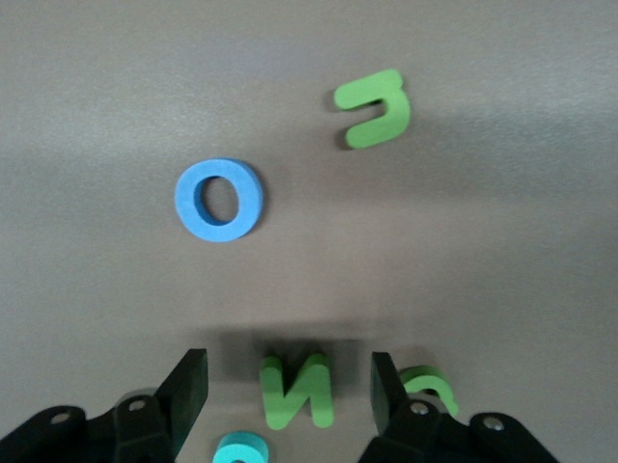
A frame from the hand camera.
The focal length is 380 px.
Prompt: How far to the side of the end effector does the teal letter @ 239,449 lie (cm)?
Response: 2.2 left

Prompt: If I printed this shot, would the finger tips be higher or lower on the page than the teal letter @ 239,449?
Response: higher

